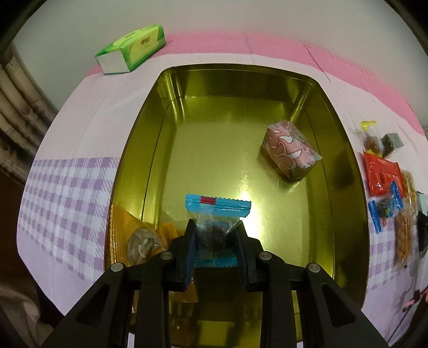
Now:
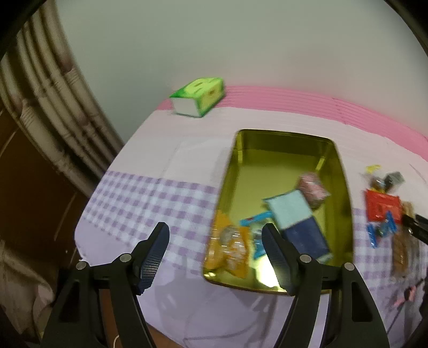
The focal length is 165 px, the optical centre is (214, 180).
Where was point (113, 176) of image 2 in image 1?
[36, 166]
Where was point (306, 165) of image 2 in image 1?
[274, 116]
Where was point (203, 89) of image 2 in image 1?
[134, 38]
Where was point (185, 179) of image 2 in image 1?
[97, 154]
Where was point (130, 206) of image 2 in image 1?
[48, 202]
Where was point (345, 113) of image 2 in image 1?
[320, 61]
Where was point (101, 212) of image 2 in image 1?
[28, 215]
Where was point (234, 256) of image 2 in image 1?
hidden
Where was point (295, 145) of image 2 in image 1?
[255, 85]
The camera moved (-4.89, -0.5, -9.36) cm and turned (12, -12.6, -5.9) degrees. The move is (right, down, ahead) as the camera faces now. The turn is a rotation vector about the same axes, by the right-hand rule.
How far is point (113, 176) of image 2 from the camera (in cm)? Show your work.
Match in image 1: (36, 166)
Lens distortion: too large to triangulate
Depth by eye ~ 33.3 cm
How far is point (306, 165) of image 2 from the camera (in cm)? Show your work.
Match in image 1: (274, 116)
Lens distortion: too large to triangulate
Depth by eye ~ 25.8 cm
